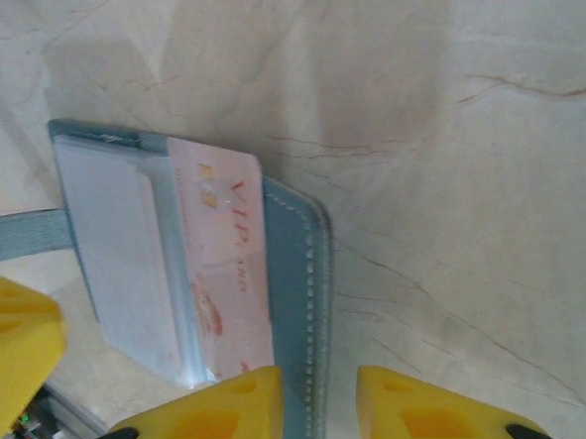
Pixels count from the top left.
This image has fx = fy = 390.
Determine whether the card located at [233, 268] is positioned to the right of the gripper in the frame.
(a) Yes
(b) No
b
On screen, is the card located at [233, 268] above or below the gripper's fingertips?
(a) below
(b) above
b
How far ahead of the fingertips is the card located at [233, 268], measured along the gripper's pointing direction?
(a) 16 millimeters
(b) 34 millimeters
b
